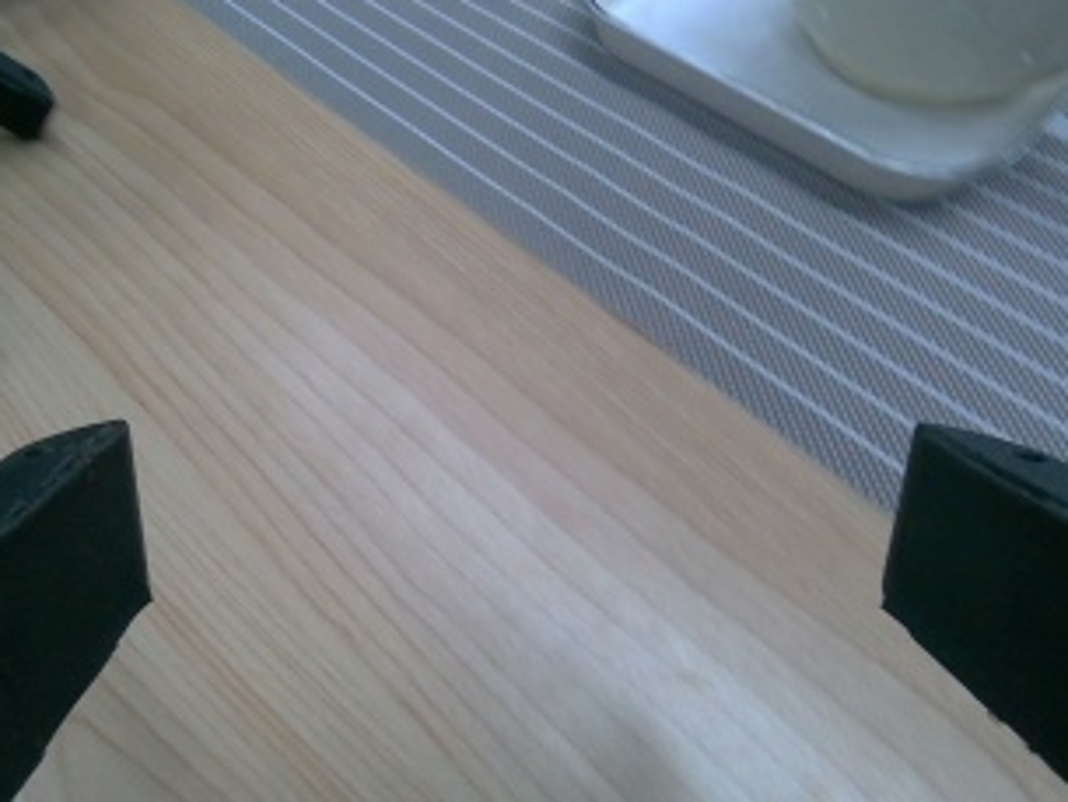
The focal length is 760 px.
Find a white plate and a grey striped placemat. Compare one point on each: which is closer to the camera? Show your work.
White plate: at (709, 36), depth ≈ 27.0 cm
Grey striped placemat: at (978, 309), depth ≈ 20.8 cm
Compare the depths: 20.8 < 27.0
Closer to the camera: grey striped placemat
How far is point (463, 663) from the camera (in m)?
0.167
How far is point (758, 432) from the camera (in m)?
0.193
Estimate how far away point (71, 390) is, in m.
0.209
